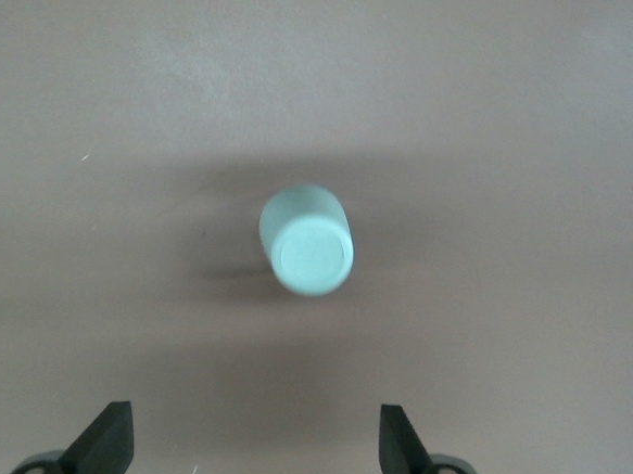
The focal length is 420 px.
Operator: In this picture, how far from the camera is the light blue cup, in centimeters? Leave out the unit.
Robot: 27.7
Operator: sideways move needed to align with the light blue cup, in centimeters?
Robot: right: 2.2
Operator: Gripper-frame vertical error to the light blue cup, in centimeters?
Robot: up: 7.0
